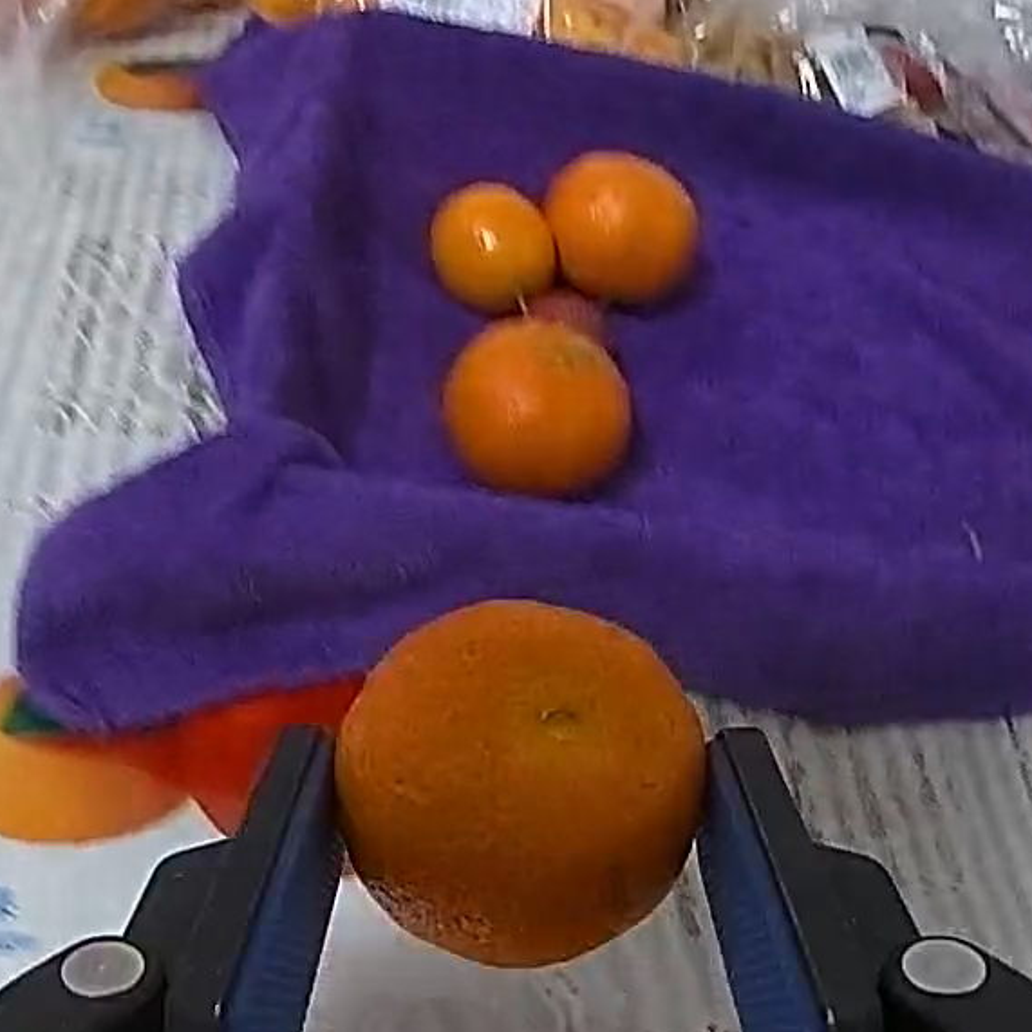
If a portrait-mode effect kept the foreground crisp and blurred the background, which of the larger orange at column 622, row 217 or the fruit at column 521, row 756 would end up sharper?
(A) the larger orange
(B) the fruit
=> B
If the larger orange at column 622, row 217 were moved to exactly where the fruit at column 521, row 756 is, would it look bigger in the photo?
(A) yes
(B) no
=> A
